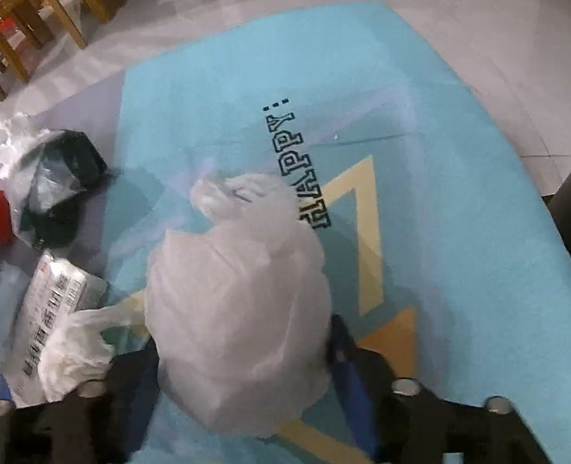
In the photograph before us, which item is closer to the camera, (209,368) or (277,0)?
(209,368)

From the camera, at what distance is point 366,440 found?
6.8cm

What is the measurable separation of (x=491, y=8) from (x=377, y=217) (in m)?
1.115

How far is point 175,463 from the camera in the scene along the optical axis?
0.119 m

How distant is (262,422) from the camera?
9.7 cm

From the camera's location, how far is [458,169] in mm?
159

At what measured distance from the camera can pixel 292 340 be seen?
0.307ft

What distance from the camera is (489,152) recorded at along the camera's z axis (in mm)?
160

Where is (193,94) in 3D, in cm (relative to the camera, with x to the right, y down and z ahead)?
(-6.2, -9.7, 21.6)

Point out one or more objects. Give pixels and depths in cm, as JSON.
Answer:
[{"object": "white bag", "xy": [239, 309], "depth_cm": 9.0}]

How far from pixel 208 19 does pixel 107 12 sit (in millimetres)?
629

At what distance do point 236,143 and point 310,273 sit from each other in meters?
0.113

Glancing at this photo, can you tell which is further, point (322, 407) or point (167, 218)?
point (167, 218)

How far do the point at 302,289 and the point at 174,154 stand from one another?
0.134 m

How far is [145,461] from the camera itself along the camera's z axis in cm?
12.0

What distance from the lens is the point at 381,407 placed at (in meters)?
0.072

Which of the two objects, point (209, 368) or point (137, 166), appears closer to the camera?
point (209, 368)

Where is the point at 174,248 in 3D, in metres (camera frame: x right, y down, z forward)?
(-0.034, 0.005, 0.100)
